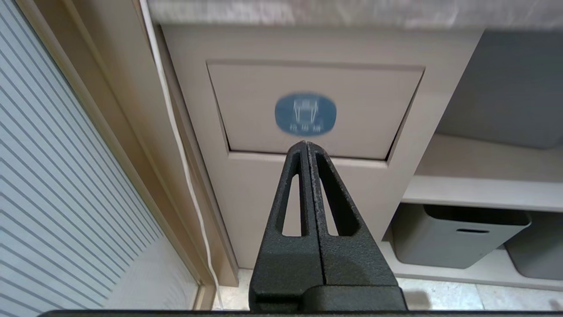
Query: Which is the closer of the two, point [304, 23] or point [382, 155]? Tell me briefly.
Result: The closer one is point [304, 23].
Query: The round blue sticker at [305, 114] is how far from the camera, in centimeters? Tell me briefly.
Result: Approximately 48 cm.
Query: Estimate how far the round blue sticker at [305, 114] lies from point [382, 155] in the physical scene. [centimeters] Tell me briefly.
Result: They're about 17 cm apart.
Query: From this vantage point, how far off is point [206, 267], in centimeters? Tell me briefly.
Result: That's 83 cm.
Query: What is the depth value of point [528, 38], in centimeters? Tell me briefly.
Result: Around 53 cm.
